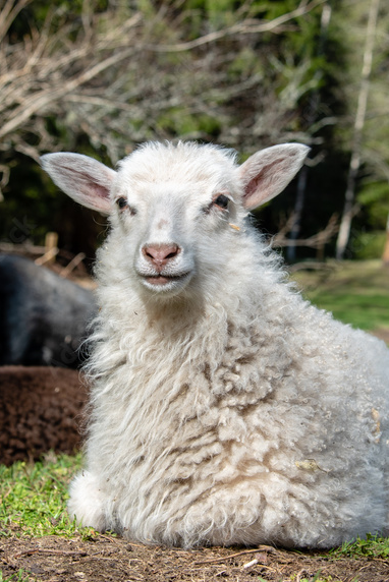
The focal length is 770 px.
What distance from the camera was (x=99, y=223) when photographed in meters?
4.85

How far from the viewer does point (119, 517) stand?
11.6 ft

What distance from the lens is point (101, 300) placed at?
3.89 m

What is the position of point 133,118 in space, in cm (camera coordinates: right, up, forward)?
(-81, 229, 1038)

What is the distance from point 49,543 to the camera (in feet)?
11.0

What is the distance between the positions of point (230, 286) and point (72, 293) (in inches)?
208

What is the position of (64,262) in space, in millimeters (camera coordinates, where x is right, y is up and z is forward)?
(-2689, 595, 16036)

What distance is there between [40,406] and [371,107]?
29.5 meters

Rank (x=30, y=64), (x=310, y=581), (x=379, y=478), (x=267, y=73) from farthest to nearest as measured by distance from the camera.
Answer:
1. (x=267, y=73)
2. (x=30, y=64)
3. (x=379, y=478)
4. (x=310, y=581)

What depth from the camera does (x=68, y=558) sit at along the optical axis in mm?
3173

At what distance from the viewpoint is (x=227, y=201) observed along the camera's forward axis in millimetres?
3794

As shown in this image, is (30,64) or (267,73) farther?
(267,73)

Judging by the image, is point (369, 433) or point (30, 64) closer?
point (369, 433)

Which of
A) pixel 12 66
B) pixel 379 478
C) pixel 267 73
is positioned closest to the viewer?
pixel 379 478

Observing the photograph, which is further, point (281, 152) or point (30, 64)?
point (30, 64)

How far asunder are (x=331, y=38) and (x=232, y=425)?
88.8ft

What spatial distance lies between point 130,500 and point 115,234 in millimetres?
1321

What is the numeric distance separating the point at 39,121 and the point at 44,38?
1310mm

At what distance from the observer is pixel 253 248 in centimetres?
379

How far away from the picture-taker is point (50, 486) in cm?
438

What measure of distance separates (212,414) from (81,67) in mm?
7409

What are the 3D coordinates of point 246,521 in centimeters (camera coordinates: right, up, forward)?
(22, -97, 322)

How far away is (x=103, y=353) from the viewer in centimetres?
384
